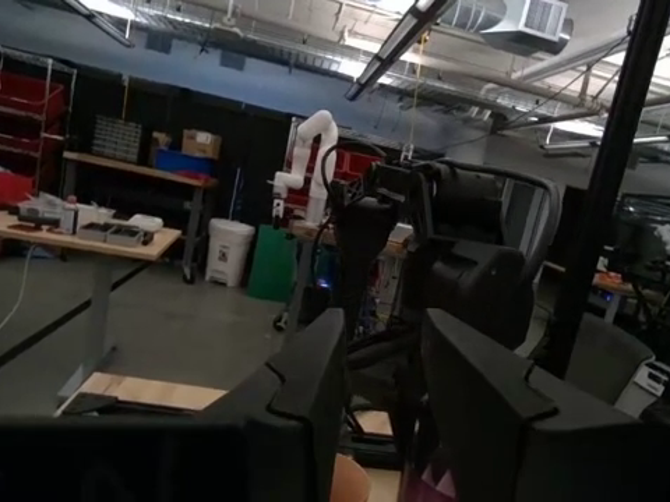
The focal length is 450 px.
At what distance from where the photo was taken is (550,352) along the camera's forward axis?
712mm

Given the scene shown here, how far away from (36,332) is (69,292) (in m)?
0.784

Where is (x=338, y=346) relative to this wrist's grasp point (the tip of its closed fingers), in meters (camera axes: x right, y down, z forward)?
(-0.013, -0.002, -0.025)

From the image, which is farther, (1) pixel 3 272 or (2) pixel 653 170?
(2) pixel 653 170

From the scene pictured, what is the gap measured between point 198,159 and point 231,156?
0.365 metres

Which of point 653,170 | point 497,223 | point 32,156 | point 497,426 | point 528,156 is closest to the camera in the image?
point 497,426

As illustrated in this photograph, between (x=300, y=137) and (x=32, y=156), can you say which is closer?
(x=300, y=137)

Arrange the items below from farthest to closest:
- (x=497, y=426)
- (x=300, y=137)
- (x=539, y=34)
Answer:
(x=539, y=34) > (x=300, y=137) > (x=497, y=426)

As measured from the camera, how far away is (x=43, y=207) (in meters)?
2.265

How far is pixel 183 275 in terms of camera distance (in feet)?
14.815

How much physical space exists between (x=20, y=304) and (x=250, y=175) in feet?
7.538

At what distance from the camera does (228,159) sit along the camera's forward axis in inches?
180.37

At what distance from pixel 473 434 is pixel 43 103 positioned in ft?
15.898

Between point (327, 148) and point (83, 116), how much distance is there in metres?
3.085

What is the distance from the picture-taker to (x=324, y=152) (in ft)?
7.600

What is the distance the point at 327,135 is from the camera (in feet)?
7.746

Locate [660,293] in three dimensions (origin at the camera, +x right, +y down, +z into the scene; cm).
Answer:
(281.6, 36.7, 377.1)

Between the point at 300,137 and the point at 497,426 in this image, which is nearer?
the point at 497,426

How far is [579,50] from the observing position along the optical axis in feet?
12.149

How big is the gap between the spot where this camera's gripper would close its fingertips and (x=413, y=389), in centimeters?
28.8

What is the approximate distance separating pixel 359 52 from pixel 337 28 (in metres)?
0.295

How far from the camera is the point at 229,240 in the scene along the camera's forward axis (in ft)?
14.358

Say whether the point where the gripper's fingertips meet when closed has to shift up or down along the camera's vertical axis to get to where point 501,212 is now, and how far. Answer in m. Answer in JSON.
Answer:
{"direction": "up", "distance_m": 0.055}

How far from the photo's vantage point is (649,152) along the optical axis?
4.840 meters

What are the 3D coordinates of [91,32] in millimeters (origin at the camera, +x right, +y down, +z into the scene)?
(-2478, -2227, 4672)

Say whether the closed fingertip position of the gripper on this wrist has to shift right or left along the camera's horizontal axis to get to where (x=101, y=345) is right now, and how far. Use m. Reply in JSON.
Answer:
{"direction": "left", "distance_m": 1.271}

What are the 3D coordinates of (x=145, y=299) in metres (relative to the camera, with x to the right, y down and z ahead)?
(-1.512, 0.386, 3.662)
